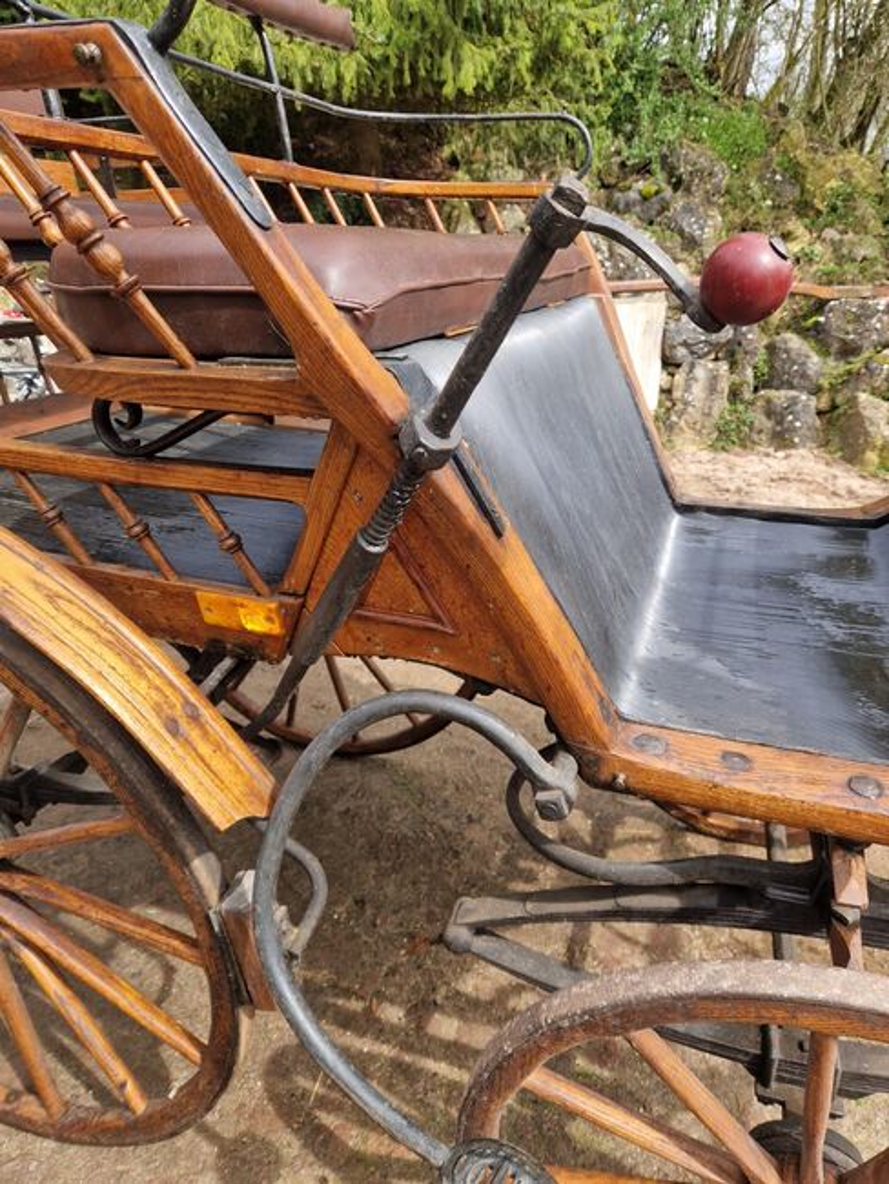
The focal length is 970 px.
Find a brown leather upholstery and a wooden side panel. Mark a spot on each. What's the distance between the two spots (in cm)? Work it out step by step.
Brown leather upholstery: at (337, 259), depth ~ 103.2 cm
Wooden side panel: at (416, 596), depth ~ 112.7 cm
Difference in the image plane ~ 36.8 cm
Depth difference = 112.7 - 103.2 = 9.5 cm
Total distance = sqrt(difference in the image plane**2 + depth difference**2) = sqrt(36.8**2 + 9.5**2) = 38.0 cm
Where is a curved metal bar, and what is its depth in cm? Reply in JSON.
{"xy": [275, 858], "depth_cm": 112.8}
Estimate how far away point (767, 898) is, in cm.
124.5
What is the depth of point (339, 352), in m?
0.956
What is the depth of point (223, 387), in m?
1.032
